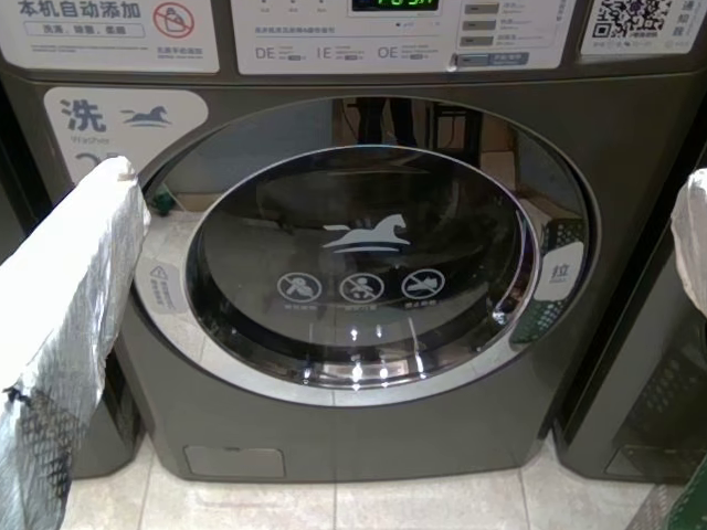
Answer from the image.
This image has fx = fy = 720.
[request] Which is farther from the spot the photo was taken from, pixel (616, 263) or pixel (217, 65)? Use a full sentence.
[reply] Between pixel (616, 263) and pixel (217, 65), the greater distance from the camera belongs to pixel (616, 263).
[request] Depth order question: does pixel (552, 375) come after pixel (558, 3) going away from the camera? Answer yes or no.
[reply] Yes.
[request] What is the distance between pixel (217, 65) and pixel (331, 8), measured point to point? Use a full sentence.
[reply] distance from pixel (217, 65) to pixel (331, 8) is roughly 11.1 centimetres
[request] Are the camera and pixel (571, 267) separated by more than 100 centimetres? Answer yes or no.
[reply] No.
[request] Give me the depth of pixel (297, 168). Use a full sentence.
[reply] The depth of pixel (297, 168) is 72.3 centimetres.
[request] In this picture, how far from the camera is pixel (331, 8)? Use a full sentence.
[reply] The image puts pixel (331, 8) at a depth of 57.0 centimetres.
